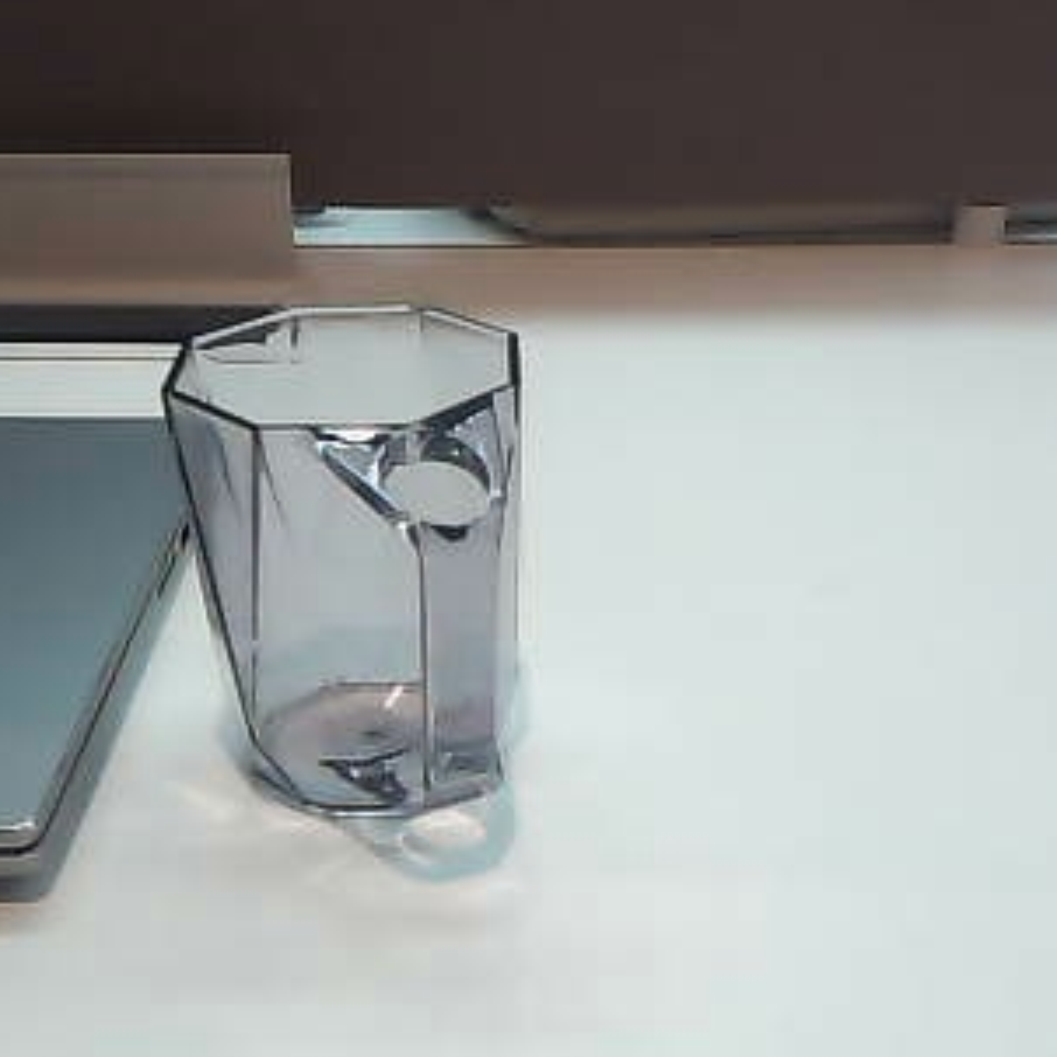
The maximum extent of the cup located at [351, 561] is roughly 122 mm.
In reality, the cup located at [351, 561] is 70 mm wide.
Measured from the camera, the cup located at [351, 561] is 329 mm away.
